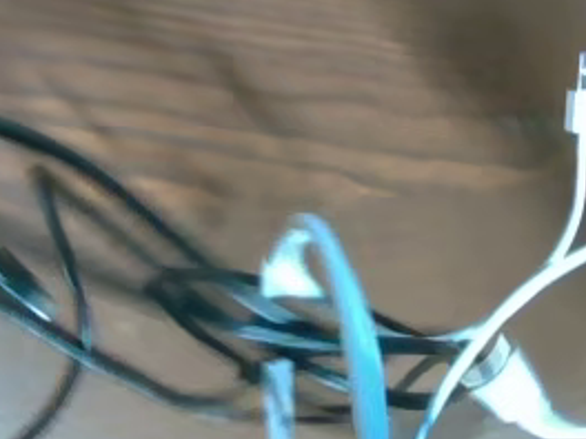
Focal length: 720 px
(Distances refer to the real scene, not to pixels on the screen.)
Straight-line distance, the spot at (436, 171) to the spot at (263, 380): 16.5 centimetres.
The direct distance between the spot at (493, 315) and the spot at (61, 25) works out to 30.5 centimetres.
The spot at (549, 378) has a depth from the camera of 49.9 centimetres.
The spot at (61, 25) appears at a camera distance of 31.5 centimetres.
